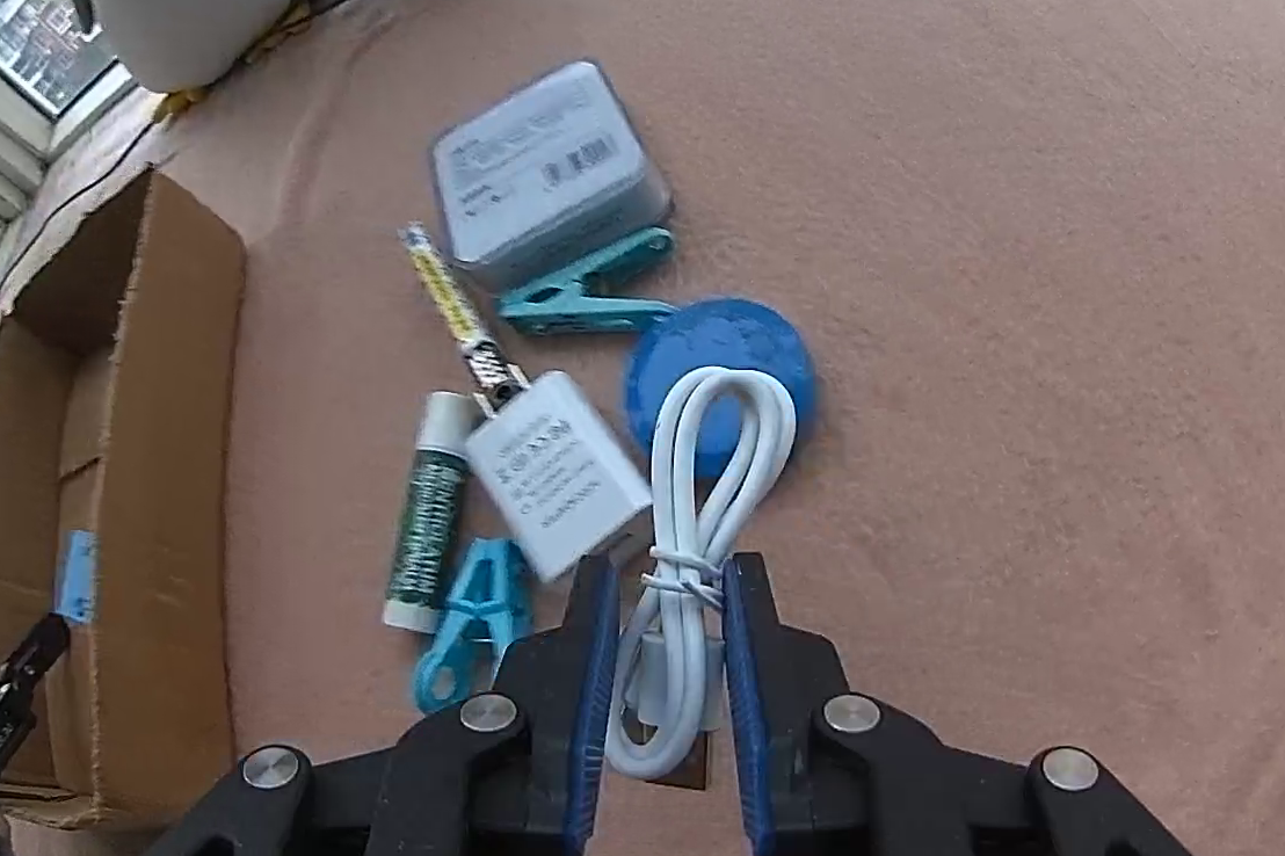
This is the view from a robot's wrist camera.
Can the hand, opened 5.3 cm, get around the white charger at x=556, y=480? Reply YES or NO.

YES

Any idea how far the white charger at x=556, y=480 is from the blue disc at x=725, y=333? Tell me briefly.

Somewhere around 6 cm.

